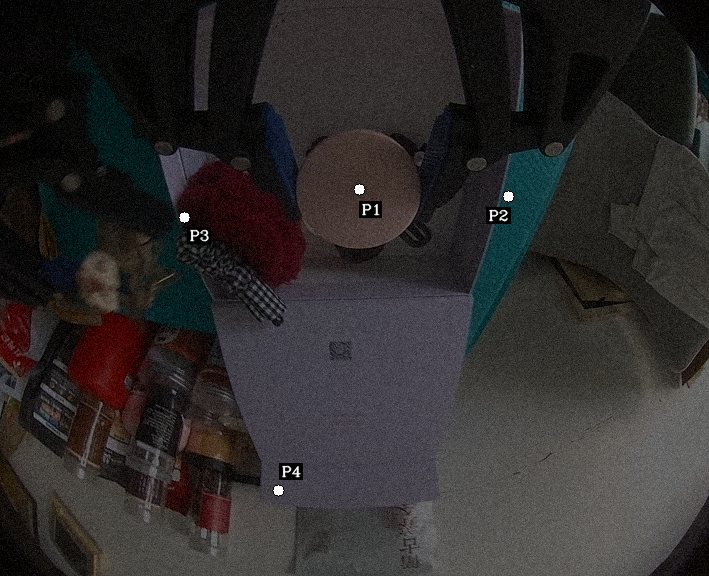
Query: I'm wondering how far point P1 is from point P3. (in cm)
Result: 14.0
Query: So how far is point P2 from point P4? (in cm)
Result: 41.8
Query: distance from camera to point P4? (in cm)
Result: 26.3
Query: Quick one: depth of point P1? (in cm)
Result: 10.0
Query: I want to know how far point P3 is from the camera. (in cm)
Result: 16.2
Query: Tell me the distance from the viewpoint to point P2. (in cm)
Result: 21.8
